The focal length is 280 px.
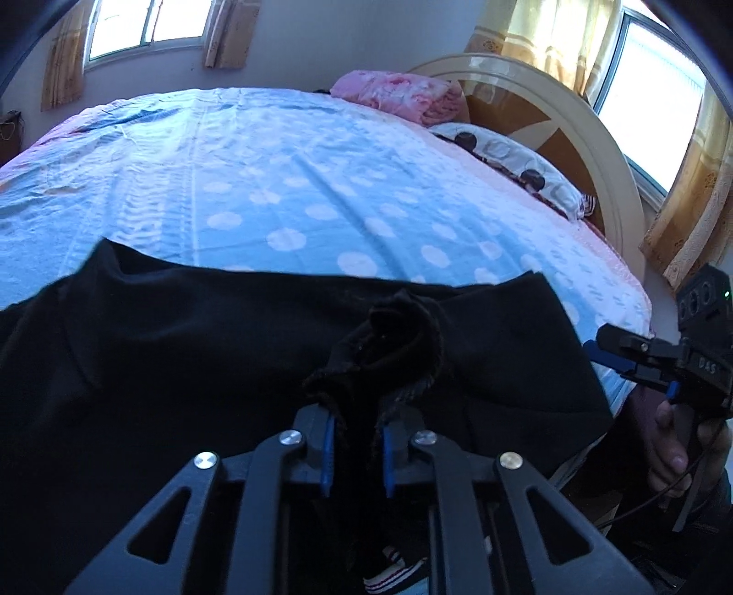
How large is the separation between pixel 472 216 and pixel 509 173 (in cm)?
57.9

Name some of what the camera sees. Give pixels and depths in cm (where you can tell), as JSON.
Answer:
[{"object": "curtained window", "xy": [146, 27]}, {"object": "rounded headboard", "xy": [596, 151]}, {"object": "bed", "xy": [283, 182], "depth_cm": 27.2}, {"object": "patterned pillow", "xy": [513, 161], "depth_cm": 68.9}, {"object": "pink blanket", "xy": [402, 93], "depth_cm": 90.7}, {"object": "black pants", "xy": [183, 348], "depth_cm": 11.0}]

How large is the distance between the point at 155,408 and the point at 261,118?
22.23 inches

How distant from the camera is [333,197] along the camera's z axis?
0.896ft

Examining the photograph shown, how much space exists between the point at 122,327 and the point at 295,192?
0.697 feet

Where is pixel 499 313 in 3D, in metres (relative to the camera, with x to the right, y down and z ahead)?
(0.112, 0.001, 0.204)

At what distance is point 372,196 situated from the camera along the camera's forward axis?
297mm

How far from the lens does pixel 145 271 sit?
0.137 meters

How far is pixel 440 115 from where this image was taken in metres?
1.008

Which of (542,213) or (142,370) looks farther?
(542,213)

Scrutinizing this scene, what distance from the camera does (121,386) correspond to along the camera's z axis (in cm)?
8.9

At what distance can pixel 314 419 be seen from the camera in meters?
0.088

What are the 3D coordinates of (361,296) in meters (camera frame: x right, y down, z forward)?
(0.002, -0.010, 0.177)

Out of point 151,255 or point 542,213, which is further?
point 542,213

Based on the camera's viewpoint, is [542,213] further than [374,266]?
Yes

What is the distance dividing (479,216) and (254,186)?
28.9 centimetres

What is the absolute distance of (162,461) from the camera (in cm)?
8.2

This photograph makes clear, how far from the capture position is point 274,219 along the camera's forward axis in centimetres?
22.1
